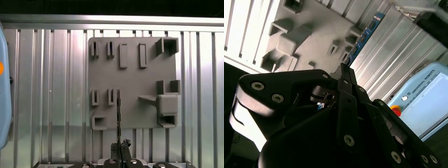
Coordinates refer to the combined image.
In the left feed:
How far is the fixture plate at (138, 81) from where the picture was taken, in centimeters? 37.8
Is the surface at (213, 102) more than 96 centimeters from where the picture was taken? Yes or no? No.
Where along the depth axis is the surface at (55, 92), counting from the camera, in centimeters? 37.5
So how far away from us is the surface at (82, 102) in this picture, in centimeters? 37.8
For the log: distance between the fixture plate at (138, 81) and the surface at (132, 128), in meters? 0.112
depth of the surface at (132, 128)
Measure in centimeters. 38.1
